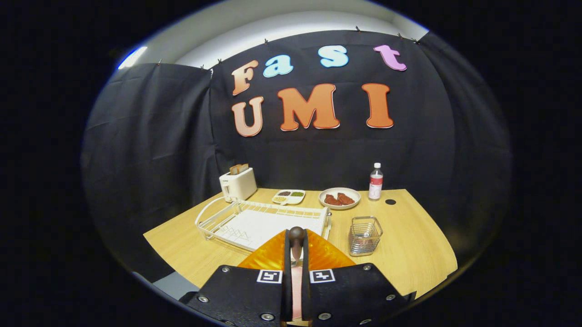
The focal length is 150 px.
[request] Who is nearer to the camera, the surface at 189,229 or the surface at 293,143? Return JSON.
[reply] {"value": "surface at 189,229"}
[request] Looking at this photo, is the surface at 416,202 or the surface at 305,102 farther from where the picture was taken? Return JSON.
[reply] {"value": "surface at 305,102"}
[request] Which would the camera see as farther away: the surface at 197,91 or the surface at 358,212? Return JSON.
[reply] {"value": "surface at 197,91"}
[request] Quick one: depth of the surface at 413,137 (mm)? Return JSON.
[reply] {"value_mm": 597}
